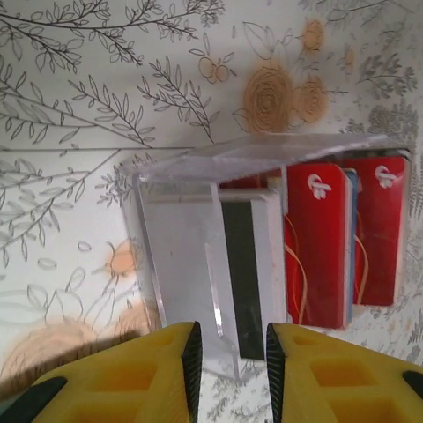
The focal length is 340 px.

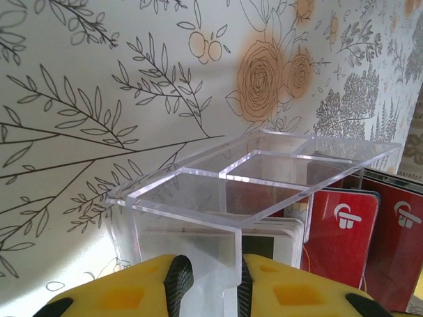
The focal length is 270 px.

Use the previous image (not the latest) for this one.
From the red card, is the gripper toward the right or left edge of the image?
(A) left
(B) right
A
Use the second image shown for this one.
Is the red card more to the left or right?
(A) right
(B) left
A
